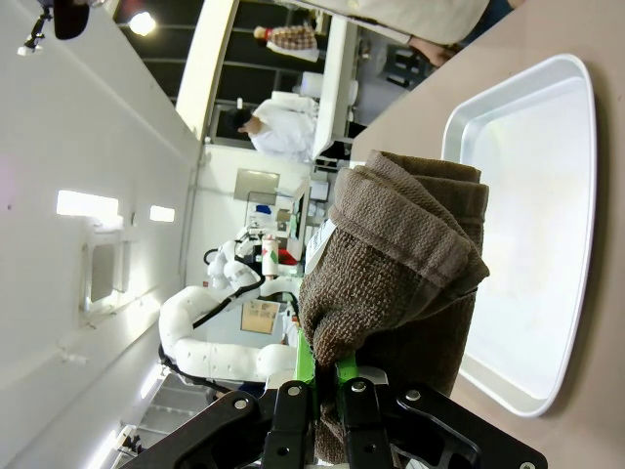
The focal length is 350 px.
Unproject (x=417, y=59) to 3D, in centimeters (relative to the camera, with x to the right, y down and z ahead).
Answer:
(89.4, -155.8, 269.6)

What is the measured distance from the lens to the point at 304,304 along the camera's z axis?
4.80 inches

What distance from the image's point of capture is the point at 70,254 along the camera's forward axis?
234.1 centimetres

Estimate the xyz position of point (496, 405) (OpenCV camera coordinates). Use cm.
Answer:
(21.2, 18.9, 34.3)

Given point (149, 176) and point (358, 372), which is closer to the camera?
point (358, 372)

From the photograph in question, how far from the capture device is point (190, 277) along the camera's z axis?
20.067 ft

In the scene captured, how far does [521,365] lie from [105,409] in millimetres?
3850

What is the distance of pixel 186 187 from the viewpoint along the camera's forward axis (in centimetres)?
571.9

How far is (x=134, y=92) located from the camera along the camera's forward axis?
307.8cm

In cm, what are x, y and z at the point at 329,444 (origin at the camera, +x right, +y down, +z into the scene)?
(0.6, 7.7, 12.0)

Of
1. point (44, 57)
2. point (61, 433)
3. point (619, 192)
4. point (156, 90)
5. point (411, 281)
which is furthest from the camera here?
point (156, 90)

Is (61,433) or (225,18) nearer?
(61,433)

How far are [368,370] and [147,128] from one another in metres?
4.251

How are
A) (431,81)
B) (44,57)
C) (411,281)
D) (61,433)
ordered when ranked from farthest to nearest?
(61,433) → (44,57) → (431,81) → (411,281)

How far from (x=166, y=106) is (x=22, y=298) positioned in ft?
10.636

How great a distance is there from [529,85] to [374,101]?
384.2 centimetres

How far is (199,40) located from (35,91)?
17.020ft

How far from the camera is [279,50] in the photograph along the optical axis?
528.3 cm

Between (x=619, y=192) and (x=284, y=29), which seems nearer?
(x=619, y=192)

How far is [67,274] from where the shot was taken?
2.306 metres

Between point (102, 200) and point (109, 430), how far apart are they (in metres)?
2.397

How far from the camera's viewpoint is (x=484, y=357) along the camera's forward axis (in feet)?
1.256

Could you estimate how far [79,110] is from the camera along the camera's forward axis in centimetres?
216.1
